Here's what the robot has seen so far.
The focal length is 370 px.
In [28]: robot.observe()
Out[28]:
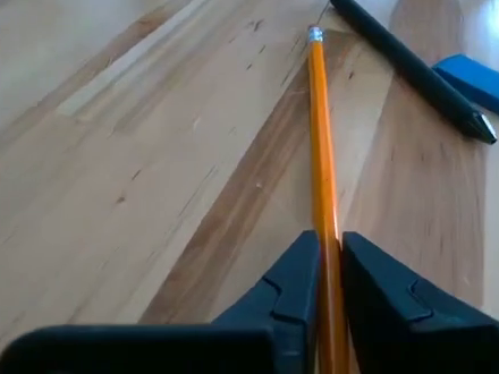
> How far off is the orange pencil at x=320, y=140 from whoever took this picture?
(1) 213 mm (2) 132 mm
(2) 132 mm
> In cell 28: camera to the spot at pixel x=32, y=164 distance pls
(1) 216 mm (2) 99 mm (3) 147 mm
(3) 147 mm
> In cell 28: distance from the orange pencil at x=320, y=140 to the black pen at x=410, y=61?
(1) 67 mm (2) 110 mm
(1) 67 mm
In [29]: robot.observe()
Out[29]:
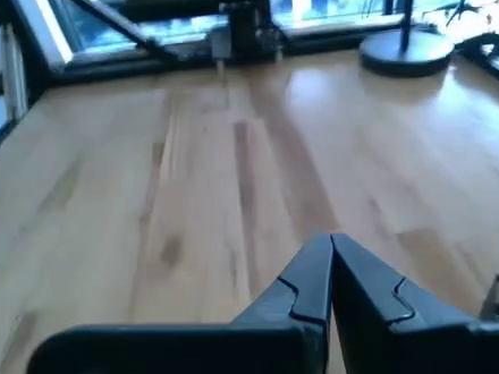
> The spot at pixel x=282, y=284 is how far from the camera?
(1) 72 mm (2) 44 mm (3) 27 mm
(1) 72 mm
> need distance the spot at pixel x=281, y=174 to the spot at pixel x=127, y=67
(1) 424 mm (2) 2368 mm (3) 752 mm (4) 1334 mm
(1) 424 mm
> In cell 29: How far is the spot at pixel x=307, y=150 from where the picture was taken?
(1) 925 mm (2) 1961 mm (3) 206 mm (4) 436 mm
(4) 436 mm
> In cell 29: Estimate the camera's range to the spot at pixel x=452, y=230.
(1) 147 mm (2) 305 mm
(2) 305 mm
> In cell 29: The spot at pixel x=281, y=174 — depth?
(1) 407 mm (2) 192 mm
(1) 407 mm
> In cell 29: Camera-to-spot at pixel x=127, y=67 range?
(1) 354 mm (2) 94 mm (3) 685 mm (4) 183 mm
(3) 685 mm
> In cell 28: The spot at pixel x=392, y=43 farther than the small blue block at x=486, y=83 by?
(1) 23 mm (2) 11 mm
(1) 23 mm
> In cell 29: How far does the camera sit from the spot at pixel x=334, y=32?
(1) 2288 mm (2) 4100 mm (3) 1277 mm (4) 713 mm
(4) 713 mm
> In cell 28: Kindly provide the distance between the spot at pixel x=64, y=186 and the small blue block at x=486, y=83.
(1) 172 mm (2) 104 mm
(1) 172 mm
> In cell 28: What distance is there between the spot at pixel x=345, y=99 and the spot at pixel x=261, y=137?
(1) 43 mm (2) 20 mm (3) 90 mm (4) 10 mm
(1) 43 mm
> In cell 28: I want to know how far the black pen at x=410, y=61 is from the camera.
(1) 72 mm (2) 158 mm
(2) 158 mm
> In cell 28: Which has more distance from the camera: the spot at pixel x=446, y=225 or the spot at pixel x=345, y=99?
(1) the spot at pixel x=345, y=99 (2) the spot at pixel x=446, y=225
(1) the spot at pixel x=345, y=99
